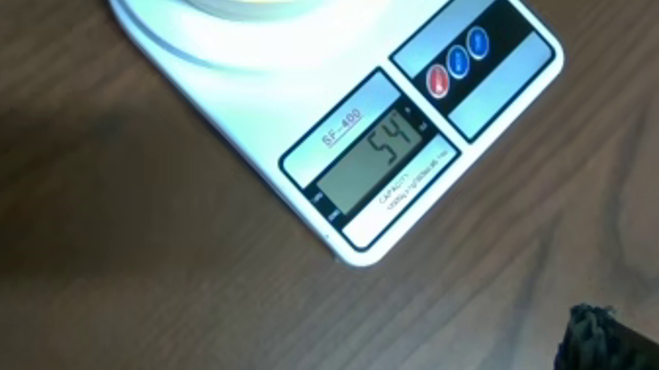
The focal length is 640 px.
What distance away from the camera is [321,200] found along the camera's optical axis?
27.9cm

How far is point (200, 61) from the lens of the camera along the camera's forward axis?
0.271 metres

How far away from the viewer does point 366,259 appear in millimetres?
281

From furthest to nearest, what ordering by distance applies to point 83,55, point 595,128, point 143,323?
point 595,128 → point 83,55 → point 143,323

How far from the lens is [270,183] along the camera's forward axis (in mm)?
277

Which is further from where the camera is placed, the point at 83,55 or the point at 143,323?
the point at 83,55

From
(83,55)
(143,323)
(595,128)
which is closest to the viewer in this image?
(143,323)

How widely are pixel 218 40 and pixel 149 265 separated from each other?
0.341 feet

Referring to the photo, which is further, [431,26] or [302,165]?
[431,26]

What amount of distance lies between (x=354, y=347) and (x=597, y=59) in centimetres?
19.1

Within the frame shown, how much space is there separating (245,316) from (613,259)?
6.78 inches

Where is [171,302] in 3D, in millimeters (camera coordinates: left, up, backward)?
(70, -51, -278)

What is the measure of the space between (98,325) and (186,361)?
0.135ft

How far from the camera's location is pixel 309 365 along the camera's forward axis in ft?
0.923

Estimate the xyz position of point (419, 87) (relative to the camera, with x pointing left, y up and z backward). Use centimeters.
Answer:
(-4.1, 4.6, -29.7)

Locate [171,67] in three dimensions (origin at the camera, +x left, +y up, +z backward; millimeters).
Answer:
(71, 53, -276)

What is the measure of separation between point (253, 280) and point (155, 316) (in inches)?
1.78

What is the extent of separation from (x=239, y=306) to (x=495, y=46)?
0.171 metres

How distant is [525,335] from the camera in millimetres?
298

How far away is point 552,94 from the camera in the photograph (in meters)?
0.328

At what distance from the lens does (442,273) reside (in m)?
0.299

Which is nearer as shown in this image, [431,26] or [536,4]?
[431,26]

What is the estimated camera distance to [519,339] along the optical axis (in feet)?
0.976
